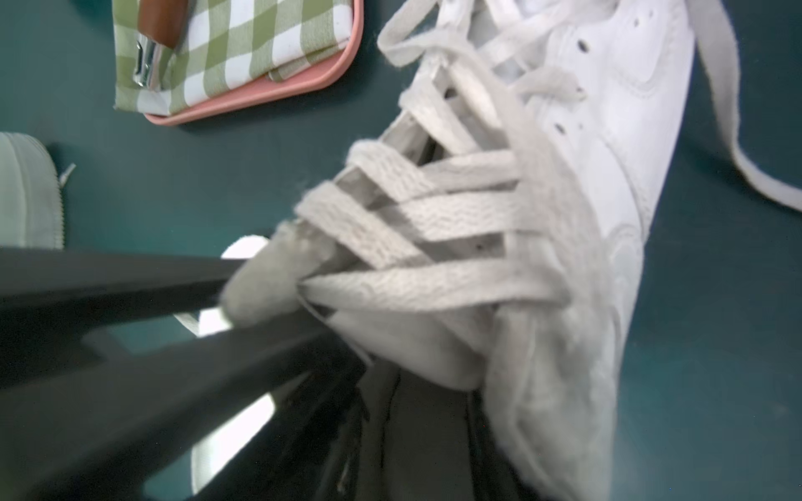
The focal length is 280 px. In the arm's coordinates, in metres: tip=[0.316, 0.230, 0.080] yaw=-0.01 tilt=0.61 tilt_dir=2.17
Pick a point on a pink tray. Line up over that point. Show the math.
Pink tray: pixel (263, 91)
Going straight down, the gripper lands at: (452, 345)
Gap right in the picture ~ -0.129 m
Gap up in the picture ~ 0.152 m
Picture right, in the arm's axes = (cos(yaw), sin(yaw)) = (cos(-0.01), sin(-0.01)) = (1.000, -0.010)
Picture up, in the arm's axes = (-sin(yaw), cos(yaw)) = (0.010, 1.000)
Move = gap right * picture right + gap up * picture up = -0.129 * (1.000, -0.010) + 0.152 * (0.010, 1.000) = (-0.127, 0.153) m
New position = tip + move = (0.316, 0.230) + (-0.127, 0.153) = (0.189, 0.383) m
Length of the move = sqrt((-0.127)**2 + 0.153**2) = 0.199 m
Lined up to begin with (within 0.02 m)? 0.199 >= 0.02, so no
